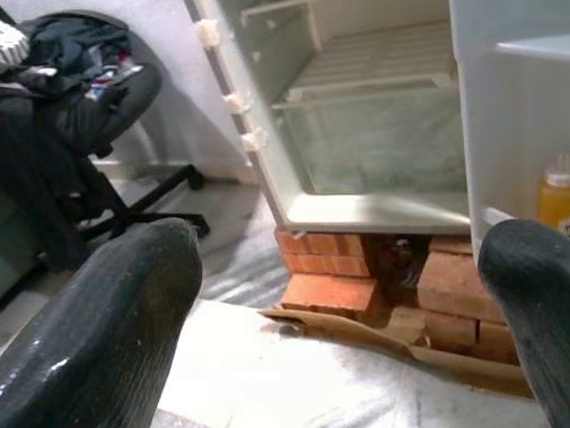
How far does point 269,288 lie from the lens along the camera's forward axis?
106.6 centimetres

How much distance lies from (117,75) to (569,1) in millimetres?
1041

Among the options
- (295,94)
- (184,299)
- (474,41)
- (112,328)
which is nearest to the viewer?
(112,328)

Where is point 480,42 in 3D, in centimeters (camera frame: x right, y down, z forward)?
(18.5, -16.3, 42.2)

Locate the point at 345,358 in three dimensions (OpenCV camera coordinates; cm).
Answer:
(11.6, 27.7, 86.7)

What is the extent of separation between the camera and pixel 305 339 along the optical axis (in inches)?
36.63

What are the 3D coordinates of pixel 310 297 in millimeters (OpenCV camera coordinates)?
(53, 171, 933)

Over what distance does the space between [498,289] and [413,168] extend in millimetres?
749

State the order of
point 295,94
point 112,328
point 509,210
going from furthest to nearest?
point 295,94 → point 509,210 → point 112,328

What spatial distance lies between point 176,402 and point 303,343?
0.275m

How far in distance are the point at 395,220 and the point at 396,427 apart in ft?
1.146

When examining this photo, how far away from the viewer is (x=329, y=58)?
33.74 inches

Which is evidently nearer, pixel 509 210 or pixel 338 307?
pixel 509 210

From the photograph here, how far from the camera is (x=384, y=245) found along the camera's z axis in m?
0.944

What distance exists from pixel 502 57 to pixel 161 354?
44.8 centimetres

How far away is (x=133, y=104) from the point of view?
44.50 inches

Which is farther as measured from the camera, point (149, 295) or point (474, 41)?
point (474, 41)

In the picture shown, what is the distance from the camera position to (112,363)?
0.210 ft

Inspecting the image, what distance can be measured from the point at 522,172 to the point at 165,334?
513 mm

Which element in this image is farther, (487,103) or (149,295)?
(487,103)

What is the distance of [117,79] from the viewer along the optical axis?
1.153m

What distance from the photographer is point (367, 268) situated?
2.962ft

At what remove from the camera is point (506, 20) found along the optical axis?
0.405 meters
